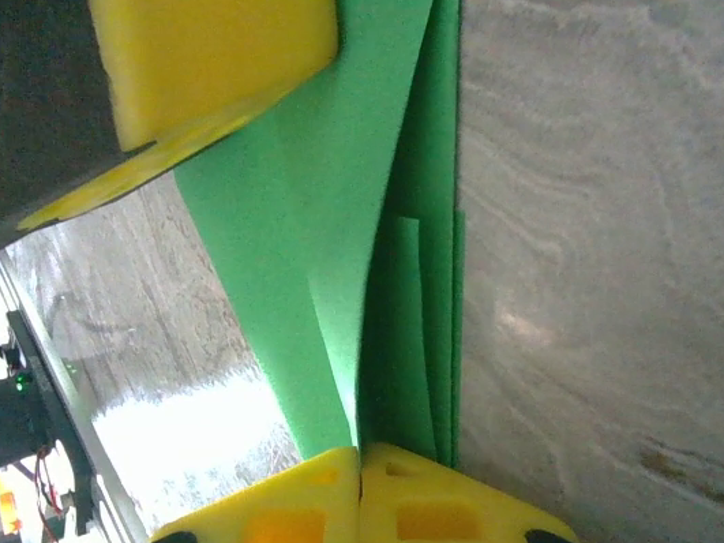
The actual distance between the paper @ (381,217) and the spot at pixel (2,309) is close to 57.1cm.
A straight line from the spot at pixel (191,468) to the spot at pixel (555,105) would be 16.9cm long.
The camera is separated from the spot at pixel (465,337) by 8.1cm.
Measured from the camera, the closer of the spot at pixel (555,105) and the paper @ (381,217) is the spot at pixel (555,105).
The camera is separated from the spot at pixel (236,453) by 15.2cm.
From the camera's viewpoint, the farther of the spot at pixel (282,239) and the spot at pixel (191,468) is the spot at pixel (191,468).
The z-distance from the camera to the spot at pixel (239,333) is 13.8cm.
